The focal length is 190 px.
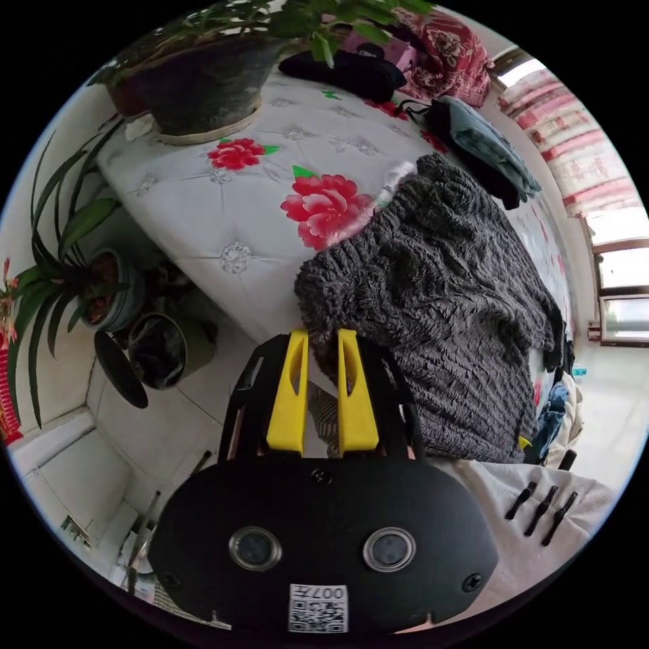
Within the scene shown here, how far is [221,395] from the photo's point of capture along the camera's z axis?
0.86m

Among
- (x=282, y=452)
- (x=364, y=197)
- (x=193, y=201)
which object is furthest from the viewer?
(x=364, y=197)

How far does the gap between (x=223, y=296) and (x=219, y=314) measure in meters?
0.80

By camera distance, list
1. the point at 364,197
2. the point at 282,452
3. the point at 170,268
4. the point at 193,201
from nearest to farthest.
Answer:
the point at 282,452 < the point at 193,201 < the point at 364,197 < the point at 170,268

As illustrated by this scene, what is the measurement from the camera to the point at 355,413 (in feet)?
0.23

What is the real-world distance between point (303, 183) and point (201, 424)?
3.725 ft

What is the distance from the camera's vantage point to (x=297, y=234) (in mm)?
181

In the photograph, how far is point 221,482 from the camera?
4.1cm

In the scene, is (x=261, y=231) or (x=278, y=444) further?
(x=261, y=231)

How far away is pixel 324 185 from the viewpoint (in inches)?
7.61

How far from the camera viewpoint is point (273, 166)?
0.17m

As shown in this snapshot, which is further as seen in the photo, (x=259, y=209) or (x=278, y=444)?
(x=259, y=209)

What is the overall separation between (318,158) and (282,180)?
0.07m

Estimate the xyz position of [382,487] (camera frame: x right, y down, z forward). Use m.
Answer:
(0.016, 0.046, 0.042)

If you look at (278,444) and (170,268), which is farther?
(170,268)

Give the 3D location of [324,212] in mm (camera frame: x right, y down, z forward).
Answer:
(-3, -132, 191)

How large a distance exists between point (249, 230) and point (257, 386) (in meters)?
0.16

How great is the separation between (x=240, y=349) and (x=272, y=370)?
91.1 centimetres

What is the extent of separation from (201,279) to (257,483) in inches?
7.68

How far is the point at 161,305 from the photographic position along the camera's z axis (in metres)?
0.60

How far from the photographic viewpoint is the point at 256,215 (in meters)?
0.17

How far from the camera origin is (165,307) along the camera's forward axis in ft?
2.05

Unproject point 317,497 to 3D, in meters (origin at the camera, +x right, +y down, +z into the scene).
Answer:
(-0.003, 0.046, 0.040)
